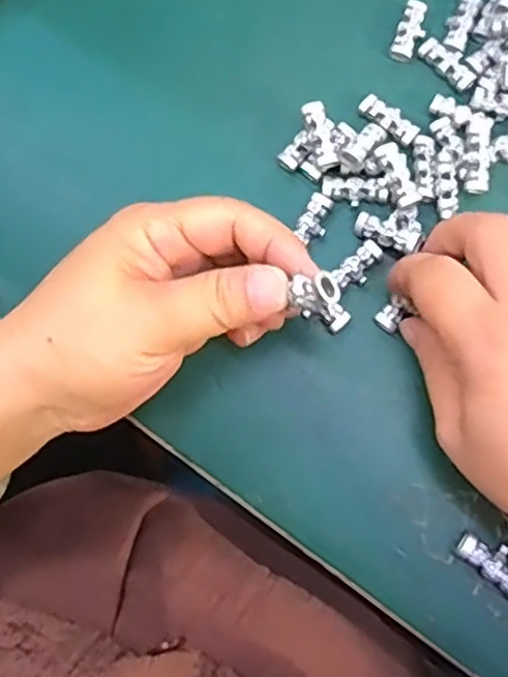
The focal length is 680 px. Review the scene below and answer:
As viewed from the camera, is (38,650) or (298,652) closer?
(38,650)

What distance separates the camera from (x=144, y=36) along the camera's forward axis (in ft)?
1.052

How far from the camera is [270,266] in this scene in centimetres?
24.3

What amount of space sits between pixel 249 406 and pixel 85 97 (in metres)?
0.165

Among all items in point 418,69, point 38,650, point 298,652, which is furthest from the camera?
point 418,69

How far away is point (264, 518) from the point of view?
0.292 m

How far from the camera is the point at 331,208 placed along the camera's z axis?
302 millimetres

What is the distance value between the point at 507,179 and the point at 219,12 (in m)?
0.162

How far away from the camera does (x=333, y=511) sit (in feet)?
0.949

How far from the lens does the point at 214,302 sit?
238 millimetres

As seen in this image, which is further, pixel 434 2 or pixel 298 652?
pixel 434 2

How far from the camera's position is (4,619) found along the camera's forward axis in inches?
8.70

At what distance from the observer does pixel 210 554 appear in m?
0.299

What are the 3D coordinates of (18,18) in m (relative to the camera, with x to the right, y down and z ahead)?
(-0.115, -0.155, 0.319)

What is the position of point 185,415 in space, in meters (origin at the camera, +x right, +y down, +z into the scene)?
(-0.029, 0.032, 0.296)

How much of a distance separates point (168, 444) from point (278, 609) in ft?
0.259

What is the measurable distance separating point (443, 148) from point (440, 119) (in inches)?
0.58

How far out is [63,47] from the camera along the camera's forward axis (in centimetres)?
31.9

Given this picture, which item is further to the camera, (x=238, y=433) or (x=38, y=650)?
(x=238, y=433)

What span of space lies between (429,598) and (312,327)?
117 millimetres

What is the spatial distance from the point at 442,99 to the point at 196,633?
24.6 centimetres

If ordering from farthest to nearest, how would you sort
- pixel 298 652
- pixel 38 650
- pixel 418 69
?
pixel 418 69, pixel 298 652, pixel 38 650

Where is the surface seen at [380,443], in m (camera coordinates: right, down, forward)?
(0.053, 0.043, 0.290)
